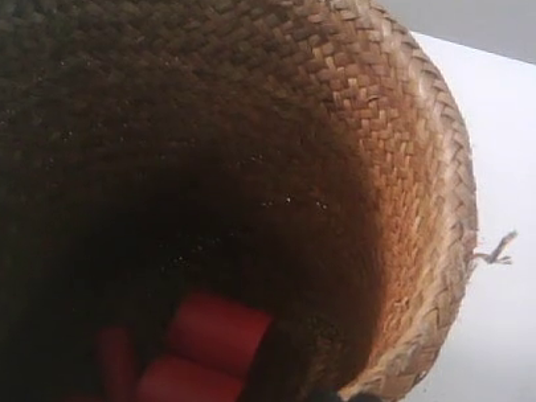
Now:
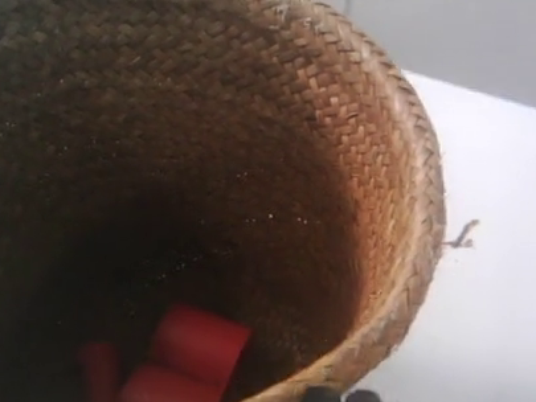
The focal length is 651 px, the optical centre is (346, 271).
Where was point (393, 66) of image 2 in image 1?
[416, 46]
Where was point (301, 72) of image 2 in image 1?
[316, 50]
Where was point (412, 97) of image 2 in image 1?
[437, 81]
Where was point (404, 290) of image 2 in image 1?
[433, 309]
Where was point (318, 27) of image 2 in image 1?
[334, 2]
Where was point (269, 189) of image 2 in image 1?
[285, 172]
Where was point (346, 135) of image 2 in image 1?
[366, 119]
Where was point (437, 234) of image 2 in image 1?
[468, 242]
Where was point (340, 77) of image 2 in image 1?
[359, 57]
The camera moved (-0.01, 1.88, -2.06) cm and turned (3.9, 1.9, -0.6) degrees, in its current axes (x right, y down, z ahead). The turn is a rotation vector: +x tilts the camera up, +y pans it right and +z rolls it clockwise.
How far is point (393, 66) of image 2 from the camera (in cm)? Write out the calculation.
Same point in image 1: (416, 46)
Lens distortion: small
Without the rotation = (416, 46) rotated by (-3.9, -1.9, 0.6) degrees = (395, 96)
Parallax in y = 96 - 66 = 30 px
Pixels from centre = 96 - 271 = -175 px
Depth = (focal length · move down - pixels from centre · move ahead) / parallax = (651 · 1.88 - (-175) · (-2.06)) / 30 = (1223.88 - 360.5) / 30 = 863.38 / 30 = 28.8 cm
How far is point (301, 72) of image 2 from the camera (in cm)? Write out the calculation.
Same point in image 1: (316, 50)
Lens distortion: small
Without the rotation = (316, 50) rotated by (-3.9, -1.9, 0.6) degrees = (297, 98)
Parallax in y = 98 - 72 = 26 px
Pixels from centre = 98 - 271 = -173 px
Depth = (focal length · move down - pixels from centre · move ahead) / parallax = (651 · 1.88 - (-173) · (-2.06)) / 26 = (1223.88 - 356.38) / 26 = 867.5 / 26 = 33.4 cm
